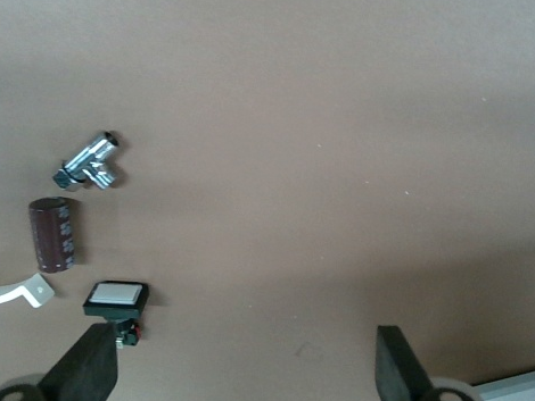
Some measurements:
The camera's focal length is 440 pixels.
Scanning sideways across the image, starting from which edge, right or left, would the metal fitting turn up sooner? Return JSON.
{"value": "left"}
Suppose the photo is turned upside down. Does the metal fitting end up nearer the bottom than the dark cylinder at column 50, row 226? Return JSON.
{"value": "yes"}
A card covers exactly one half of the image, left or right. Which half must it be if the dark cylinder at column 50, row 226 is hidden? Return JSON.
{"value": "left"}
